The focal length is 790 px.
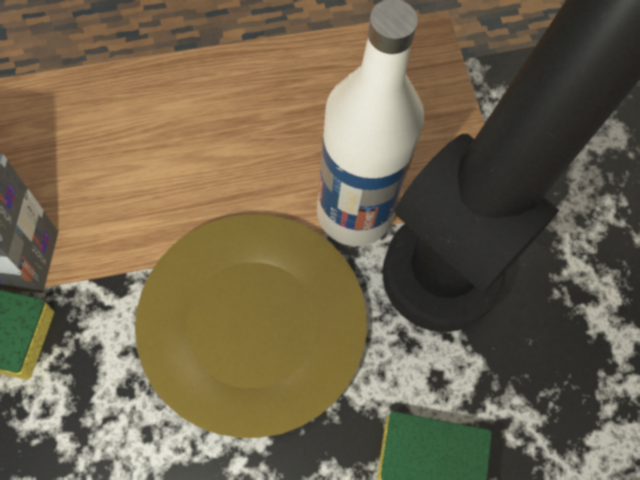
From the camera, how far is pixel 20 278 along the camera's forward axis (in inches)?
27.36

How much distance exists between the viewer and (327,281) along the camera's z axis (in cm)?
73.7

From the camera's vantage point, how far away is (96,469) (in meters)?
0.677

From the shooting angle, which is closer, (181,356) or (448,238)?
(448,238)

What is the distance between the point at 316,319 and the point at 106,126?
29.4cm

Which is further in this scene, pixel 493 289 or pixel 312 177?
pixel 312 177

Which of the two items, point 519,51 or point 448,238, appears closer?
point 448,238

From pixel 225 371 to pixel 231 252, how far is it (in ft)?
0.371

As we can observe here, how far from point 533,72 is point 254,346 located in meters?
0.359

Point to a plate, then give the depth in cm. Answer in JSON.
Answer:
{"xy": [250, 326], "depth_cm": 72.5}

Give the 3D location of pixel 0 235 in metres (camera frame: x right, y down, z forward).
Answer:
(-0.252, -0.004, 0.620)

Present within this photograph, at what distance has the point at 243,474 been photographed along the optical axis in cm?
68.1

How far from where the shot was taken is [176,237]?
75.8 centimetres

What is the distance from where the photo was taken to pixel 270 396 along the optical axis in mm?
698

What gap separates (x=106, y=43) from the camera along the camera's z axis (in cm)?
162.1

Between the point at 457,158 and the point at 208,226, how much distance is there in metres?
0.271

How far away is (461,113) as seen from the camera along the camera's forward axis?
82.2 cm

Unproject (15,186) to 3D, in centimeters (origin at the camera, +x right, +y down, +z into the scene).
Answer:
(-24.7, -4.3, 63.8)
